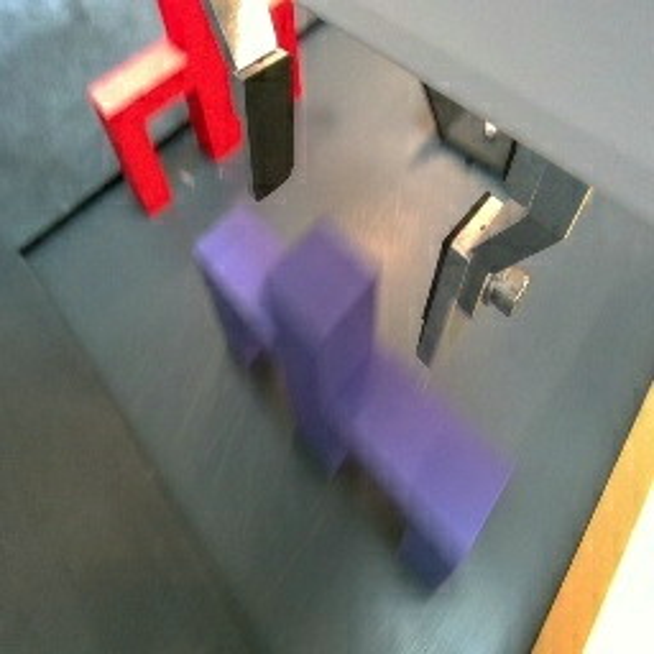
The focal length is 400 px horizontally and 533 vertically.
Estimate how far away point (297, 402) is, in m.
0.192
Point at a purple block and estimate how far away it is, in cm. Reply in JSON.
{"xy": [236, 256], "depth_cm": 19.2}
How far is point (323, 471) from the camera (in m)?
0.214
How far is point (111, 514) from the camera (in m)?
0.180
